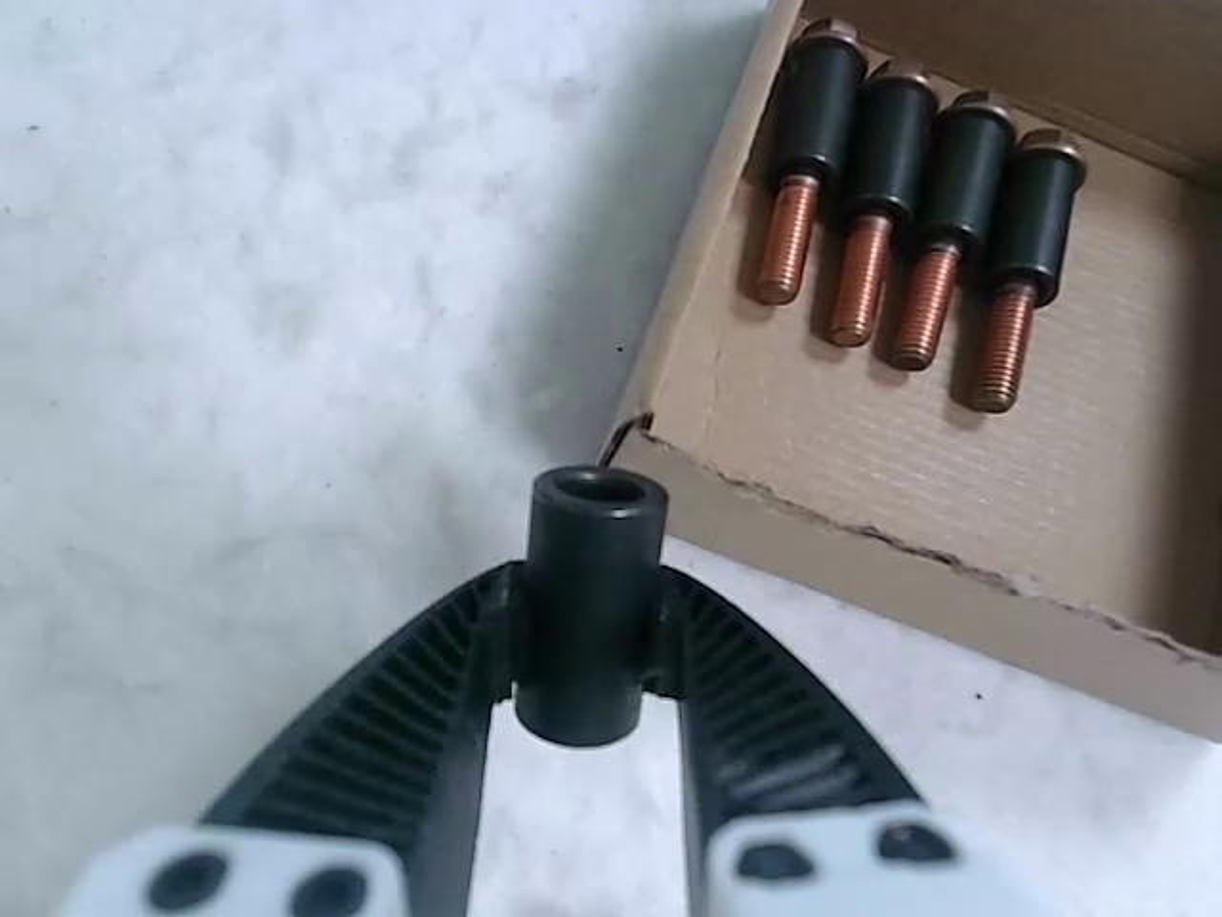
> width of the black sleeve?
0.02 m.
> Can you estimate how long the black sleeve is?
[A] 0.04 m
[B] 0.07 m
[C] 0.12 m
A
